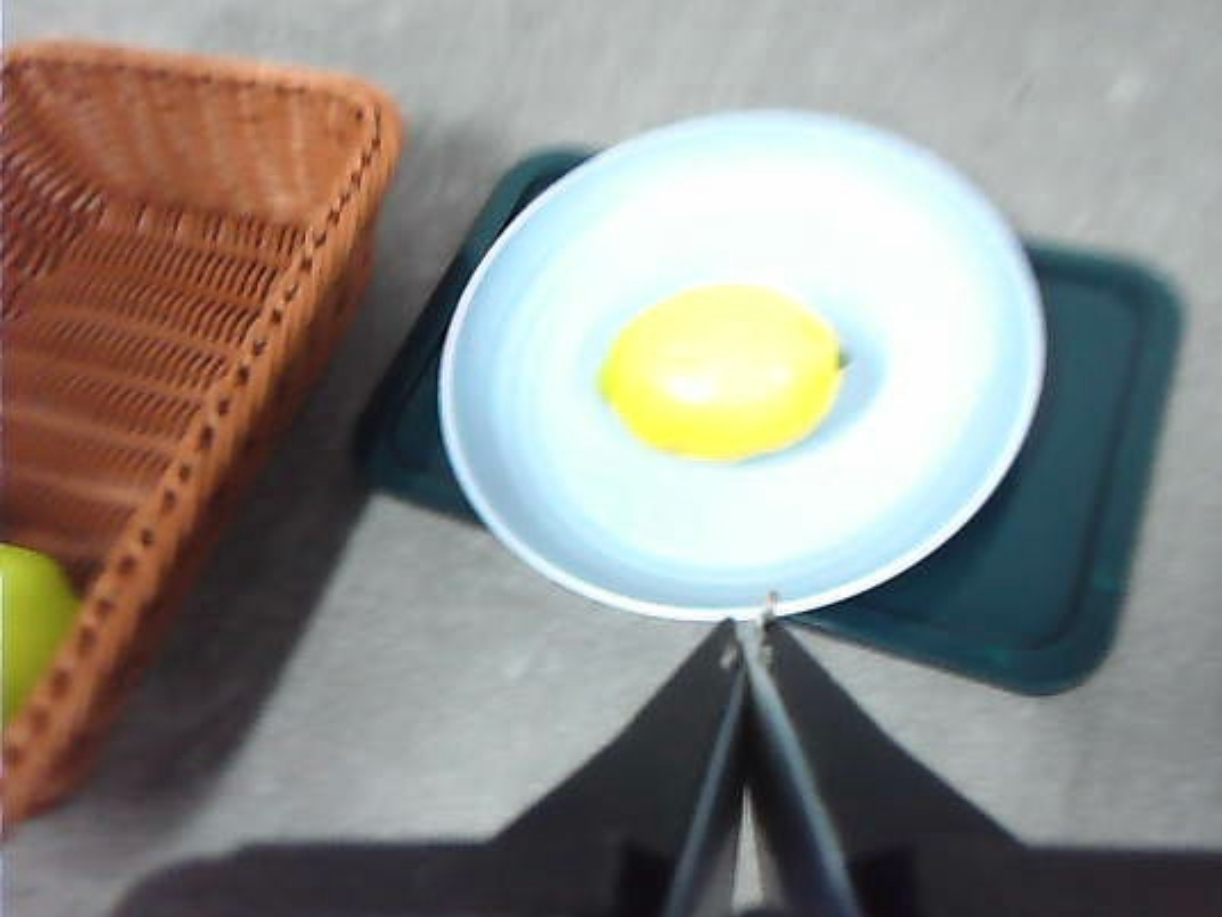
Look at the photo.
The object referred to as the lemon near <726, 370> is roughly 2.9 inches long.
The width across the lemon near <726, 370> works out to 2.1 inches.
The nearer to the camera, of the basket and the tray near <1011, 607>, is the tray.
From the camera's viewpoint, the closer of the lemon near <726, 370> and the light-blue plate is the lemon.
